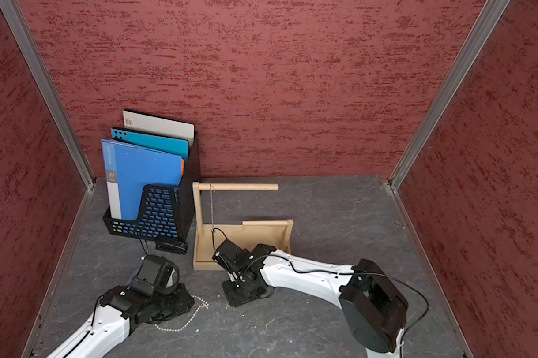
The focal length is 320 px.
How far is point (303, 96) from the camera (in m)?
0.991
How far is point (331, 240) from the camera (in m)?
1.066
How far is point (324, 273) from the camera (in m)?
0.555
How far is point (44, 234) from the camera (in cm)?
96.5
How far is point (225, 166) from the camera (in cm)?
121.9
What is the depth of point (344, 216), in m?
1.131
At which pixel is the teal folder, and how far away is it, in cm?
(170, 146), 93.1 cm
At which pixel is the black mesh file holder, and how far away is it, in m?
(168, 216), 0.942 m
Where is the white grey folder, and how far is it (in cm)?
(146, 123), 100.1 cm
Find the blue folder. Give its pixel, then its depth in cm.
(129, 168), 90.2 cm
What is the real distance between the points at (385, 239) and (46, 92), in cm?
117.0
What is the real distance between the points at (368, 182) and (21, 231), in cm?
117.7
